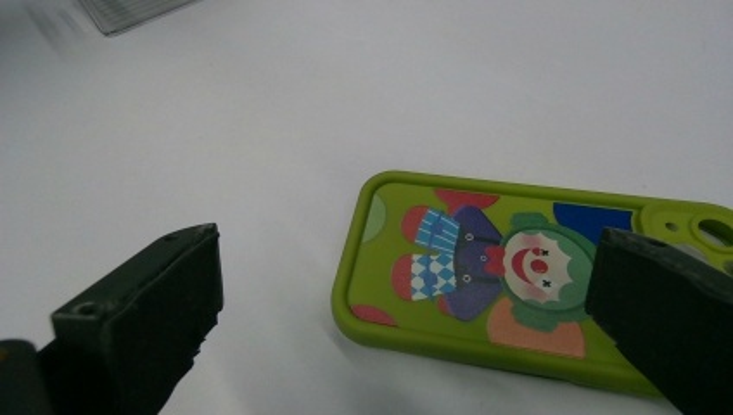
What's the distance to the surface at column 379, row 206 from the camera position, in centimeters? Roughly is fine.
Roughly 16 centimeters from the viewpoint.
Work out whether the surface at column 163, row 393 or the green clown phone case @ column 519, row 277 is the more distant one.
The green clown phone case @ column 519, row 277 is more distant.
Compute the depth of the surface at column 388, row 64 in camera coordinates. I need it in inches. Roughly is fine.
It's about 9 inches away.
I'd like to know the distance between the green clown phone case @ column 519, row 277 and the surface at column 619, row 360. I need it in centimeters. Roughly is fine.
Close to 4 centimeters.
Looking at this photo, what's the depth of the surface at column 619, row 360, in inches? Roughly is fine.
About 5 inches.
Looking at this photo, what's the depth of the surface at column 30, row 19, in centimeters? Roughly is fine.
33 centimeters from the camera.
